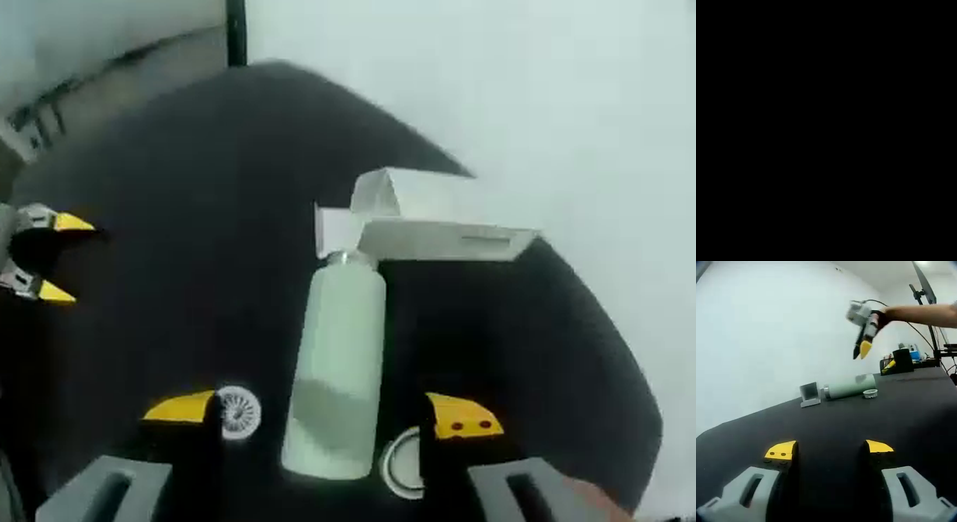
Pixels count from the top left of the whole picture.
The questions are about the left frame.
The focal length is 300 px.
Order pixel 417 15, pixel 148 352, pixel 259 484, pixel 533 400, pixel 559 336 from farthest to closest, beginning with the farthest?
pixel 417 15, pixel 559 336, pixel 533 400, pixel 148 352, pixel 259 484

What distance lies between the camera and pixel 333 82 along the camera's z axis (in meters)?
0.544

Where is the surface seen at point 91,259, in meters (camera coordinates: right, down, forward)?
(-0.285, -0.002, 0.241)

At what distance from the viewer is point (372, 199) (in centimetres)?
29.9

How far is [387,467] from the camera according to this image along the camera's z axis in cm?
18.8

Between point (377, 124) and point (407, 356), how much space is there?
14.91 inches

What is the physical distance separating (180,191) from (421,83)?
1.317 ft

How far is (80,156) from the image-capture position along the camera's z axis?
12.89 inches

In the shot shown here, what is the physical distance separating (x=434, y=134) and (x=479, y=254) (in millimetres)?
257

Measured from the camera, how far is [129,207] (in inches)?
11.35

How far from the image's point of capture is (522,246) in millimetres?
302

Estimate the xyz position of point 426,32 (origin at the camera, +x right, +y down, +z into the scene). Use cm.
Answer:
(13.1, -35.2, 34.5)

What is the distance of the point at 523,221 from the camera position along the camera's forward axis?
282 mm

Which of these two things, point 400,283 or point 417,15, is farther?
point 417,15

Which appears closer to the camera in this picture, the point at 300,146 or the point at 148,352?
the point at 148,352

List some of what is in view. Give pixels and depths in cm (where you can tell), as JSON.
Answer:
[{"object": "black table", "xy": [187, 207], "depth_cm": 30.2}, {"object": "ring-shaped lid", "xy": [399, 463]}, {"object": "open white box", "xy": [425, 226], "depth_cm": 25.6}]

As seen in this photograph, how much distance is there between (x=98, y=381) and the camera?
0.180m
